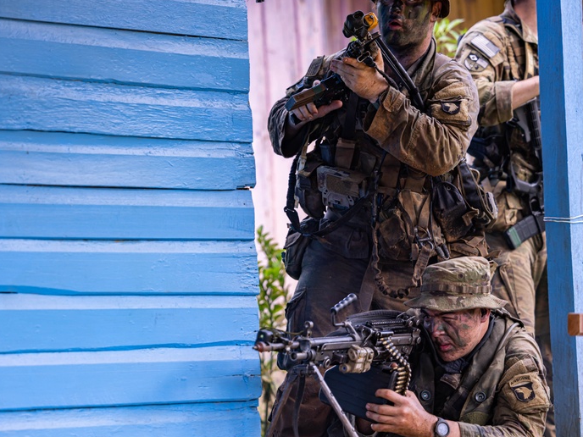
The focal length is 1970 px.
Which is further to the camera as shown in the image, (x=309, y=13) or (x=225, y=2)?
(x=309, y=13)

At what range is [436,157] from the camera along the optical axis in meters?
8.00

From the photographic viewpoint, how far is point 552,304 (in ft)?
28.4

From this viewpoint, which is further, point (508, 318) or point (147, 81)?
point (508, 318)

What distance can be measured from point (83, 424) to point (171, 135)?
1135 mm

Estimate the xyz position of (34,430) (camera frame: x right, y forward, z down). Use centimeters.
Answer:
(-82, 625, 68)

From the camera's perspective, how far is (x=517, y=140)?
34.8ft

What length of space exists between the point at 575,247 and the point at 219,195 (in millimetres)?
2059

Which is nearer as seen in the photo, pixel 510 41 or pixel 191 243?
pixel 191 243

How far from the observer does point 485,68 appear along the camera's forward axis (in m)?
10.3

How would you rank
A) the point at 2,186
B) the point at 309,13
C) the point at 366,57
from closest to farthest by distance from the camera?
the point at 2,186
the point at 366,57
the point at 309,13

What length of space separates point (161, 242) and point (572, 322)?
4.78ft

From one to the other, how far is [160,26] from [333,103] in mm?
1491

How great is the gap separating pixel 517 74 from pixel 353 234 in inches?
86.5

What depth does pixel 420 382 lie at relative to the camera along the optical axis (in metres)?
8.25

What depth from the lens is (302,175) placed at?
9.04 metres

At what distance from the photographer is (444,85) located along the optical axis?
8.48 metres

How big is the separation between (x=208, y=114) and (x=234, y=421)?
1.11 meters

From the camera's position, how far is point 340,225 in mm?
8825

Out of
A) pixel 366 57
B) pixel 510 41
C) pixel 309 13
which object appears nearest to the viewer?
pixel 366 57

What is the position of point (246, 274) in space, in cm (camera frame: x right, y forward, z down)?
(-16, 713, 20)

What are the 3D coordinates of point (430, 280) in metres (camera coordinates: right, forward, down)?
(0.57, 8.01, 0.25)

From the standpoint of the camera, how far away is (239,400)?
7.03 m
